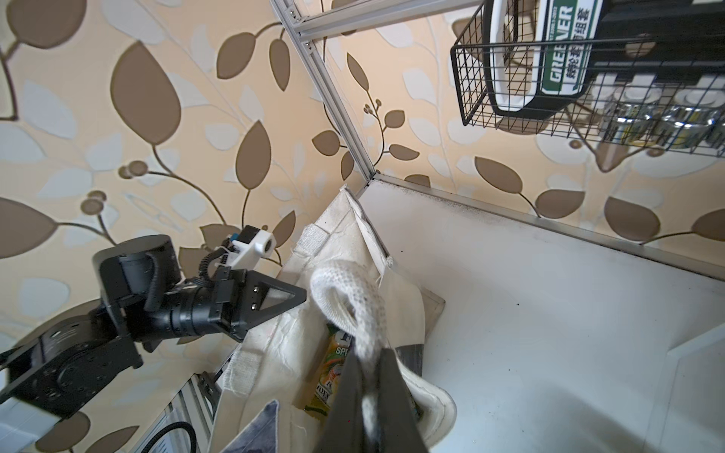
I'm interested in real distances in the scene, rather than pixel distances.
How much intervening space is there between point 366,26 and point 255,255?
1.446 ft

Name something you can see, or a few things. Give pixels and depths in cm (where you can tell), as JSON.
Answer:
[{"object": "green-and-yellow packet", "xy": [333, 372]}, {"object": "white strap handle", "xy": [344, 293], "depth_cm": 10.3}]

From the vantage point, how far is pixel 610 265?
44.1cm

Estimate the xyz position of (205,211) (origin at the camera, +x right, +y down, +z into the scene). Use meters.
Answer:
(-0.373, -0.019, 0.570)

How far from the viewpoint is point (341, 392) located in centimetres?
7.1

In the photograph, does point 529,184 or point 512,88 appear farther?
point 529,184

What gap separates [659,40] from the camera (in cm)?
16.3

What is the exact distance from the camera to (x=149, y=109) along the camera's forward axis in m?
0.460

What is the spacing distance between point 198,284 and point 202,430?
46.7 centimetres

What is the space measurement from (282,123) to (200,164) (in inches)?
8.13

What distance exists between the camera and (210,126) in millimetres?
532

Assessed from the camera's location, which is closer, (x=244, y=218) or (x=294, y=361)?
(x=294, y=361)

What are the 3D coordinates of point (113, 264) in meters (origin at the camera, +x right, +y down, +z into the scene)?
(-0.272, 0.043, 0.268)

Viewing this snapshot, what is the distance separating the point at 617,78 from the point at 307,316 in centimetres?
39.4

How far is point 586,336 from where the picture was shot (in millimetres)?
399

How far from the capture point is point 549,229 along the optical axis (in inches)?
20.76

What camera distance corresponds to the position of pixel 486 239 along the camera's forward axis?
1.834ft

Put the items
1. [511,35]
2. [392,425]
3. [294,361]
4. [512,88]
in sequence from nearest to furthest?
1. [392,425]
2. [511,35]
3. [512,88]
4. [294,361]
